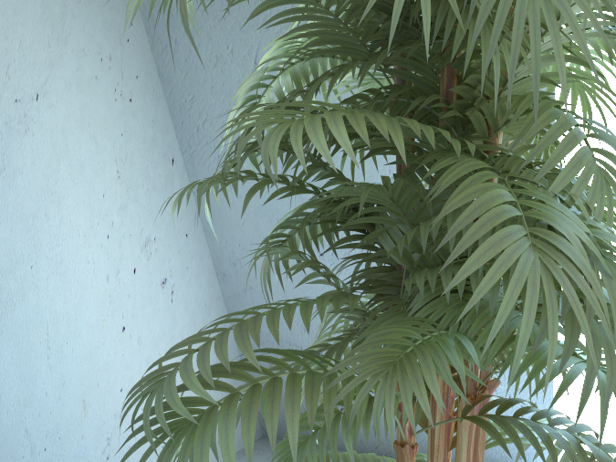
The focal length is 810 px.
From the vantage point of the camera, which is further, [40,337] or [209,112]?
[209,112]

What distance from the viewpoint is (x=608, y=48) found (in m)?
1.23

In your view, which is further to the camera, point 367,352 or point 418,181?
point 418,181

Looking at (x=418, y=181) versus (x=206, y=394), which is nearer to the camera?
(x=206, y=394)

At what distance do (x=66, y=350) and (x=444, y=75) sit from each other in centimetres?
132

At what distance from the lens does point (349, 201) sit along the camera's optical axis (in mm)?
1049

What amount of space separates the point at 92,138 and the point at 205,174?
523 mm

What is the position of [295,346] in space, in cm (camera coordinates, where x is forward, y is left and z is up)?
(291, 5, -41)

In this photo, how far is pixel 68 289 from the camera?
2039 millimetres

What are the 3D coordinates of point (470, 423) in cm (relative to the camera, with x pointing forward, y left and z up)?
(112, -22, -26)

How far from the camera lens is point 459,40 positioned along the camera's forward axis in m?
0.91

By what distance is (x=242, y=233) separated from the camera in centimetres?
265

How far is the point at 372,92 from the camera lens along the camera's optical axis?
1117mm

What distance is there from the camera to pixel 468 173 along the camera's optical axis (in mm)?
1035

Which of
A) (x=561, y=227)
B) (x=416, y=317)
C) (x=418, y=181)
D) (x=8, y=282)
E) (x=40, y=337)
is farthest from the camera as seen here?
(x=40, y=337)

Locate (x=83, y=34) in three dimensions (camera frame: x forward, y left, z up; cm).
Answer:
(201, 57, 50)

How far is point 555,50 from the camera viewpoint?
2.17 ft

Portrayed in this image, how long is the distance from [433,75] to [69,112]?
1137 millimetres

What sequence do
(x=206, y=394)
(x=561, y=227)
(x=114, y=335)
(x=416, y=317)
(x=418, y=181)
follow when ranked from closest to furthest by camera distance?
(x=561, y=227), (x=206, y=394), (x=416, y=317), (x=418, y=181), (x=114, y=335)

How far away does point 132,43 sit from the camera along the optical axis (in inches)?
87.6

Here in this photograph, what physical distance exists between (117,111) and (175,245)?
0.52 m

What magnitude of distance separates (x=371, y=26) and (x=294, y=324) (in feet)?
6.00

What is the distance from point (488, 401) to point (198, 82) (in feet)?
4.79
